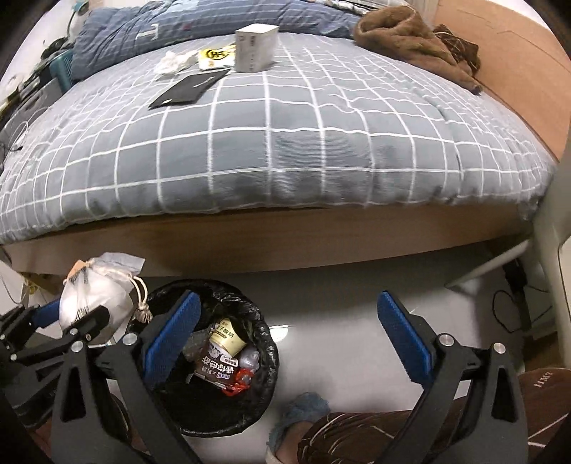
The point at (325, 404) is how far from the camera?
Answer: 424 mm
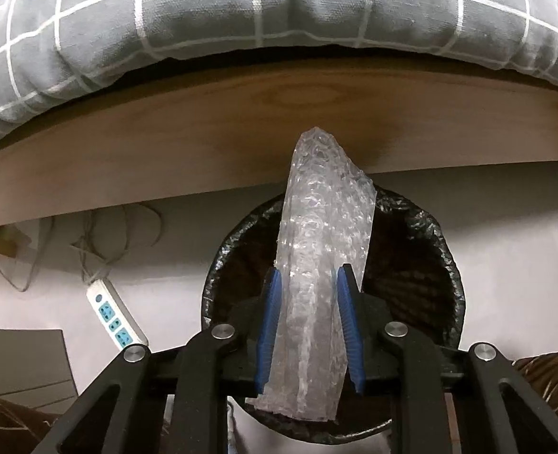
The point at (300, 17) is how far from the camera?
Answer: 100 mm
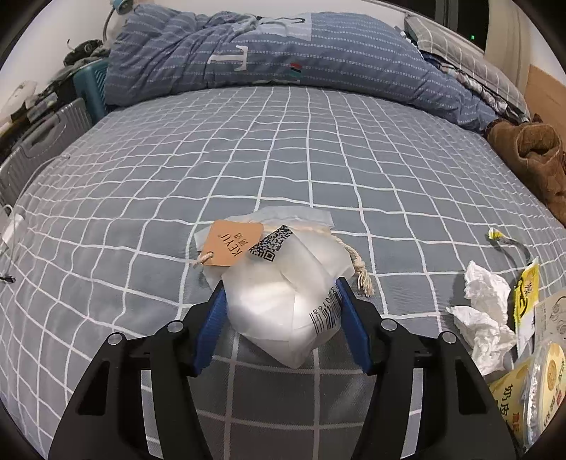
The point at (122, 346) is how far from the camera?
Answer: 55 mm
